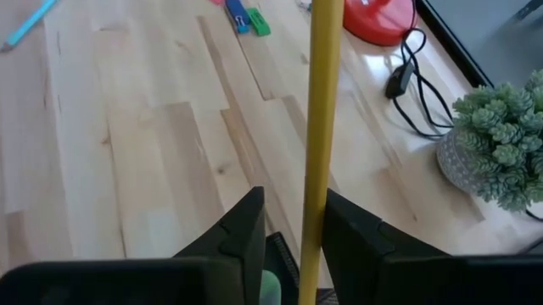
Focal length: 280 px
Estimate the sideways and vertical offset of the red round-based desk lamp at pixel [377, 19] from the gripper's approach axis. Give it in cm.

Move 15.7 cm to the right and 9.5 cm up.

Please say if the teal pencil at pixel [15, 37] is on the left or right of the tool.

That's left.

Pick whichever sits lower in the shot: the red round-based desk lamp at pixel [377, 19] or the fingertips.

The fingertips are lower in the shot.

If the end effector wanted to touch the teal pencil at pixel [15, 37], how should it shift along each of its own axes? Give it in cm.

The TCP reaches the teal pencil at pixel [15, 37] after a tool-frame translation of 29.2 cm to the left, 6.5 cm up and 23.1 cm forward.

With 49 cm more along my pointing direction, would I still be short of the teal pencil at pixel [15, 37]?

No.

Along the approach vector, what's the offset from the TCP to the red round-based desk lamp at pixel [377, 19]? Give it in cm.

I'd say 37.5 cm.

